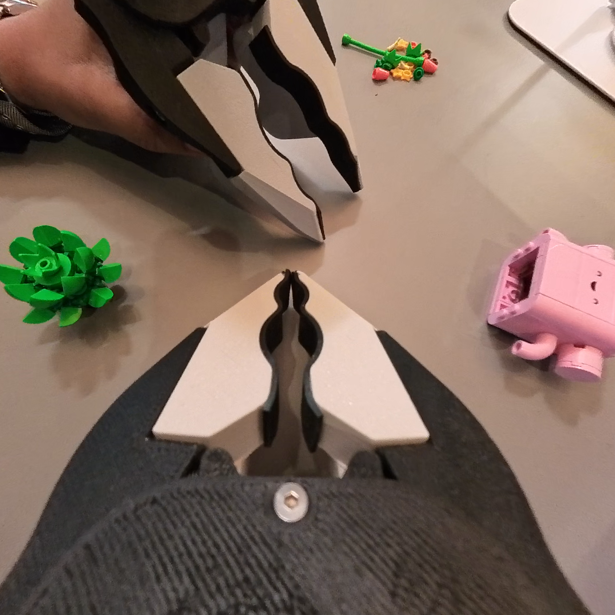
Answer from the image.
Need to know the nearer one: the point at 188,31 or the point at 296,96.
the point at 188,31

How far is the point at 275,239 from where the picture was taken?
17.6 cm

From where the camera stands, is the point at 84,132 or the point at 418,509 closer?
the point at 418,509

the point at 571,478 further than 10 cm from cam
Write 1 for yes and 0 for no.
1

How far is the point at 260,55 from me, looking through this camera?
13.4 cm

